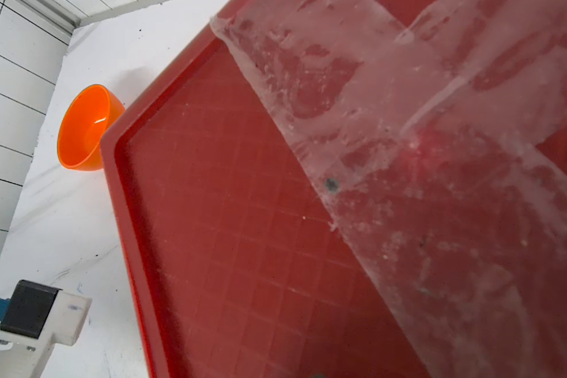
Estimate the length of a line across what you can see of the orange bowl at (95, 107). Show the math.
Real span ≈ 11.0 cm
Opposite edges: (72, 169), (103, 86)
Apparent span = √((103 − 72)² + (169 − 86)²) = 89 px
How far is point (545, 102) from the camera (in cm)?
9.0
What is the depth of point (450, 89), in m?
0.102
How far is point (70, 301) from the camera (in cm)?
25.4
